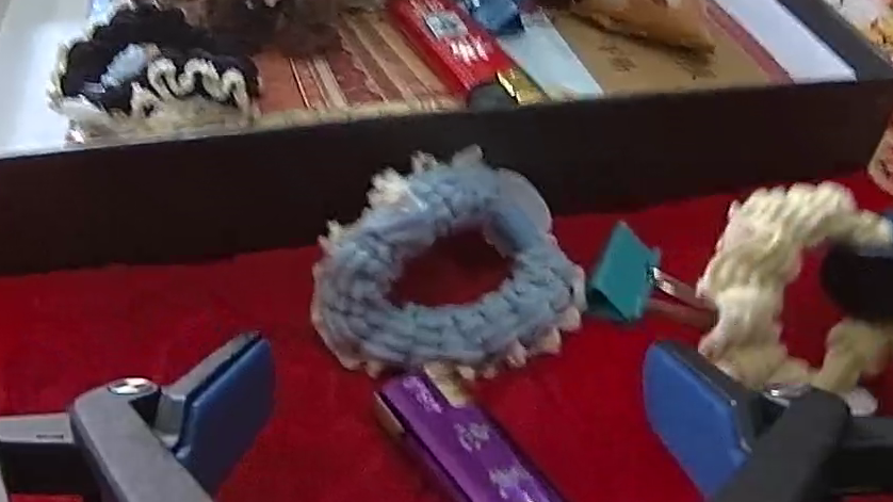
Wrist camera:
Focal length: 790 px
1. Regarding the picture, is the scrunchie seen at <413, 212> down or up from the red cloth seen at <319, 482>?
up
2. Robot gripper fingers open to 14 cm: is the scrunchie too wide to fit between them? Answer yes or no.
no
